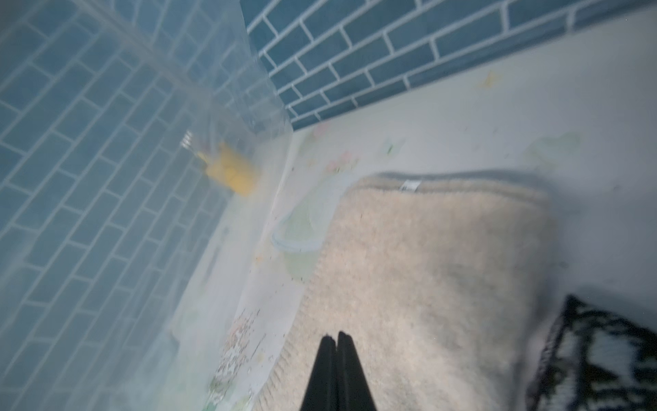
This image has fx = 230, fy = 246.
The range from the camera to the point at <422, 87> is 15.5 inches.
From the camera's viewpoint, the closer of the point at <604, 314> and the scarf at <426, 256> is the point at <604, 314>.
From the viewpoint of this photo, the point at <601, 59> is 9.4 inches away.
